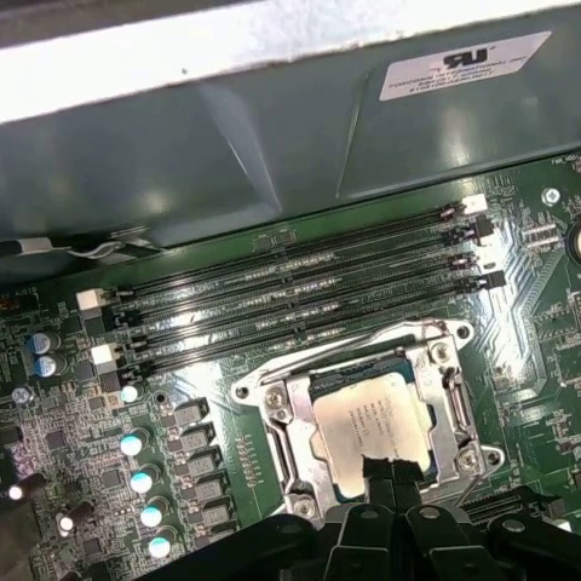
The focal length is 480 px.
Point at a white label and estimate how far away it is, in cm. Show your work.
Location: (418, 75)
Edge pixels: (384, 82), (537, 50)
Size in the image = √((537 − 384)² + (82 − 50)²) = 156 px
Real size ≈ 3.1 cm
Depth = focal length × real size / size in the image = 480 × 3.1 / 156 = 9.5 cm
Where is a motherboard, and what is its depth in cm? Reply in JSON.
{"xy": [506, 287], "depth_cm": 20.9}
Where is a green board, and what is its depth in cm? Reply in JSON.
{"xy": [569, 327], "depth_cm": 21.2}
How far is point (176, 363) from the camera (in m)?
0.195
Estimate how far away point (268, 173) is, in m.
0.131
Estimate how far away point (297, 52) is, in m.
0.048
